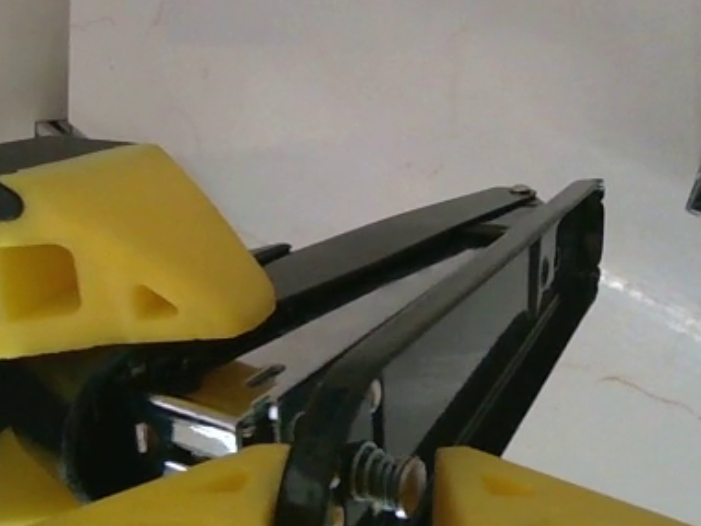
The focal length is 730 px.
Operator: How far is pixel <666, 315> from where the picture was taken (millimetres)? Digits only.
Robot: 239
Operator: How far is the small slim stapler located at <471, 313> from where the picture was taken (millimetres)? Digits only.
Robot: 116
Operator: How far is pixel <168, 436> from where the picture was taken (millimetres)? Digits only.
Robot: 102
